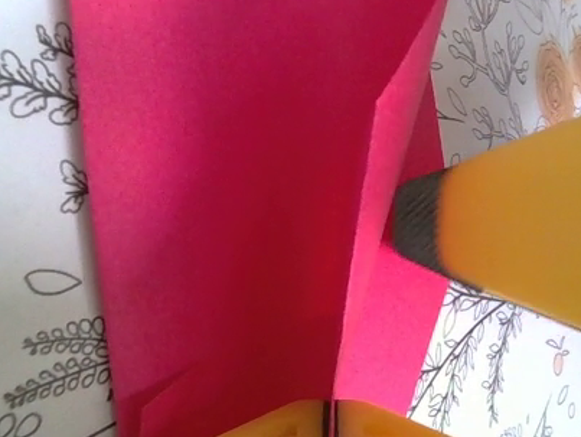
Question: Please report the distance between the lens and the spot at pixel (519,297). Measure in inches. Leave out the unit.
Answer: 2.6

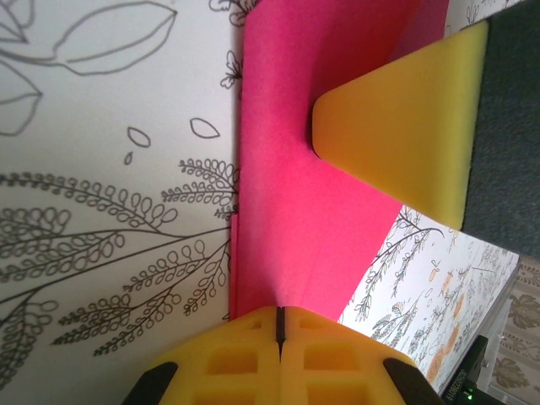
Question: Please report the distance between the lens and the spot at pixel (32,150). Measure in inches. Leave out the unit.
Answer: 1.8

